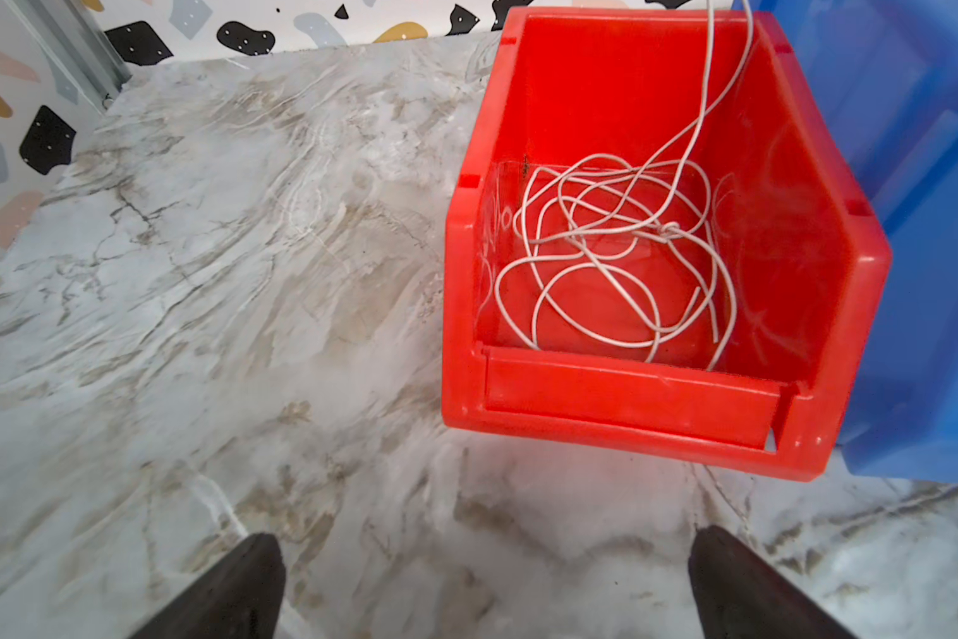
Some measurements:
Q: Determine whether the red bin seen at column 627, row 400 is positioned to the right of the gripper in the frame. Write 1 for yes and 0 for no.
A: 1
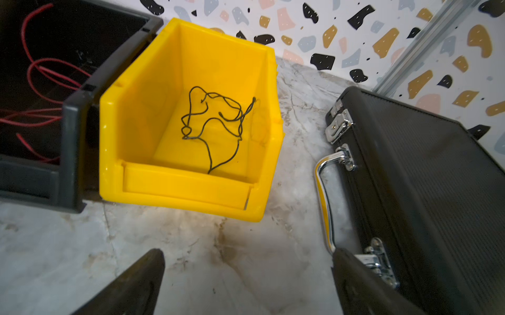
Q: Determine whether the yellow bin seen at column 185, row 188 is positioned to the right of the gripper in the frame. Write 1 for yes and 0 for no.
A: 0
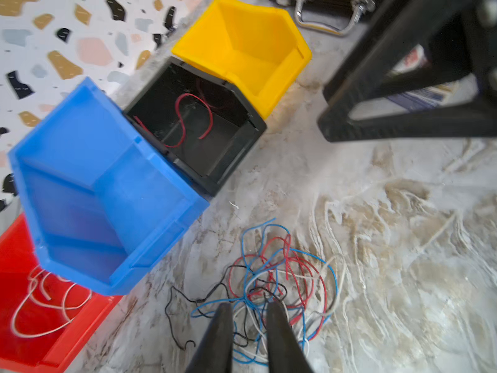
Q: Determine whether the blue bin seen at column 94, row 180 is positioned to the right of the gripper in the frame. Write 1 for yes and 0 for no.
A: 0
